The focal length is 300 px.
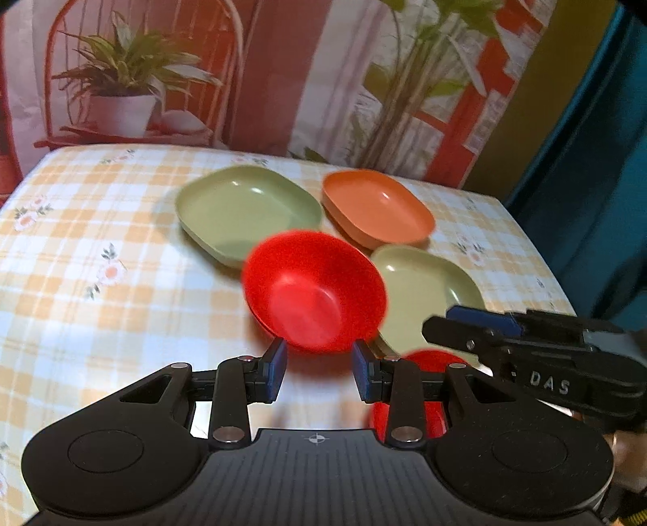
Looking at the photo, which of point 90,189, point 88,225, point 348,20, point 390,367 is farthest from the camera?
point 348,20

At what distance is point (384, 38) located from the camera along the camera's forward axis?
37.3cm

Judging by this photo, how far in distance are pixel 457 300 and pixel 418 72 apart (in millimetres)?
391

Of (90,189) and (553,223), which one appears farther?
(553,223)

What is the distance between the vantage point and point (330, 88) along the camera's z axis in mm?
447

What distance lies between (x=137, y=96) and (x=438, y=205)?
56.5 centimetres

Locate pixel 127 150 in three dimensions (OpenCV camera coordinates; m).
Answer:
(-0.296, -0.191, 0.377)

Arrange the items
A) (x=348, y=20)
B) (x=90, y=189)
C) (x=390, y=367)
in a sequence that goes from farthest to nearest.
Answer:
(x=348, y=20) > (x=90, y=189) > (x=390, y=367)

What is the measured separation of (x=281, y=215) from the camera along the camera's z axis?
1.148ft

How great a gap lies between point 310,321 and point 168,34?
48.2 centimetres

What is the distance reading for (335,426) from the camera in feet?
0.704

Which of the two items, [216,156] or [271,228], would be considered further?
[216,156]

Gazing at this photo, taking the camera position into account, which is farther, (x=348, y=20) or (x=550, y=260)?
(x=550, y=260)

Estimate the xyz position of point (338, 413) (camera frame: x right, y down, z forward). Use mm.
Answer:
(17, 111, 223)

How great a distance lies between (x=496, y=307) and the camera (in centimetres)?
35.6

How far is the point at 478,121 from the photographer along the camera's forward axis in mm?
492

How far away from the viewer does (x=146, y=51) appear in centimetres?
33.4

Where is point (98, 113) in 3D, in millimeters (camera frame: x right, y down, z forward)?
(-407, -298, 392)

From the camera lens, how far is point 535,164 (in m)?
0.617

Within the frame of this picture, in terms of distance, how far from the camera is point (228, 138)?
505 mm

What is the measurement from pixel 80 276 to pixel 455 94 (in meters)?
0.631

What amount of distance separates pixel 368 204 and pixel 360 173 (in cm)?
5.2

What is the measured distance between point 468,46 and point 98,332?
0.657 metres
